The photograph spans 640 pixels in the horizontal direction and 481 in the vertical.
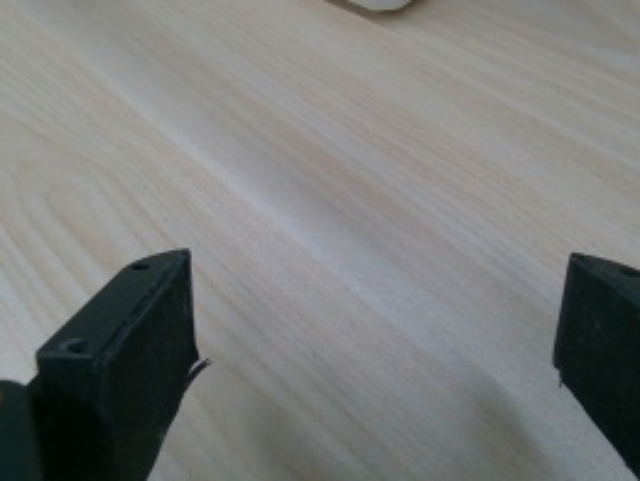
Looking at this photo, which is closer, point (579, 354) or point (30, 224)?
point (579, 354)

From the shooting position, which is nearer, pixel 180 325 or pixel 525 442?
pixel 180 325

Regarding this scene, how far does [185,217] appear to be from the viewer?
0.482 ft

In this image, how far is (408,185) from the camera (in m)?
0.15

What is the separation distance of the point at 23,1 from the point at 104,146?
3.44 inches

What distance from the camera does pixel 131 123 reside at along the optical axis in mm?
166

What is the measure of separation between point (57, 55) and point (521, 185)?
15.9cm

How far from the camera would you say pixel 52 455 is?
0.07 m

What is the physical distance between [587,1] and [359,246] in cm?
13.8

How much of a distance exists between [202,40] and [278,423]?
0.14 meters

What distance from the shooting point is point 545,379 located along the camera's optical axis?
12.1cm

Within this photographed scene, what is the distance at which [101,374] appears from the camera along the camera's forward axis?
6.2cm

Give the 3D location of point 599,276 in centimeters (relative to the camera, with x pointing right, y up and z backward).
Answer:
(4.4, -0.6, -8.3)

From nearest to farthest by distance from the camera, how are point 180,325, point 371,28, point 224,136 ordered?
point 180,325, point 224,136, point 371,28

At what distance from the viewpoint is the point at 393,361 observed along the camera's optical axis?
0.12 m

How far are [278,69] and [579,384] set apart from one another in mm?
134

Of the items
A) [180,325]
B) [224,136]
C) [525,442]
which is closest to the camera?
[180,325]

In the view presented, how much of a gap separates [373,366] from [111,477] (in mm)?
70

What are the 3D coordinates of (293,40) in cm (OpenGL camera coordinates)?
(-0.9, 7.0, -18.6)

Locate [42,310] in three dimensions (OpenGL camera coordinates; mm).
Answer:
(-69, -17, -132)

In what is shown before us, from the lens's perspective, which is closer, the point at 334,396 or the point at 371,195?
the point at 334,396

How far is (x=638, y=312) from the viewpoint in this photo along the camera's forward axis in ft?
0.24

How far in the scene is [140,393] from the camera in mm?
72
